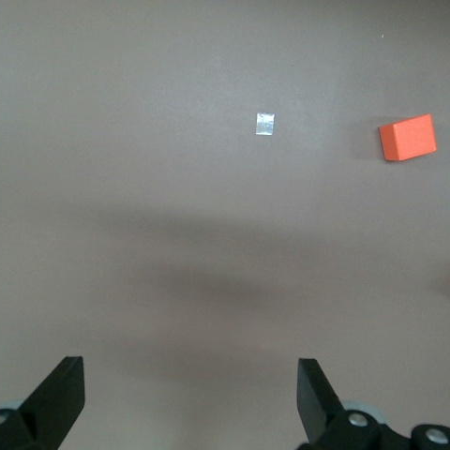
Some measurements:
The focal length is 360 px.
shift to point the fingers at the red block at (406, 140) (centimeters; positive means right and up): [26.0, 15.1]
